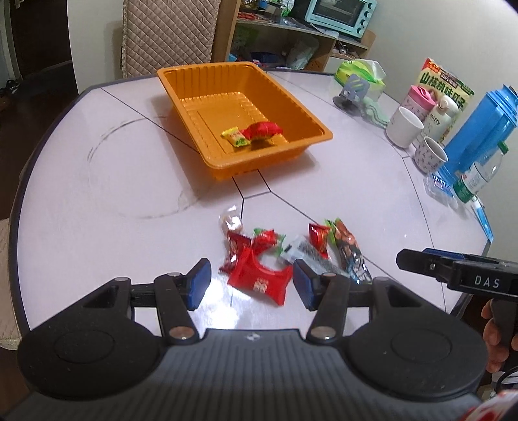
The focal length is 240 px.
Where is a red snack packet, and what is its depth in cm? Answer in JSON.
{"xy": [249, 275], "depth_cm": 25.6}
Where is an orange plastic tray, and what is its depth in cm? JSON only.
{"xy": [214, 97], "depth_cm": 46.7}
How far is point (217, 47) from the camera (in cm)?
95.9
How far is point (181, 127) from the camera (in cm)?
39.6
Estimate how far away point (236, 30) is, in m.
1.14
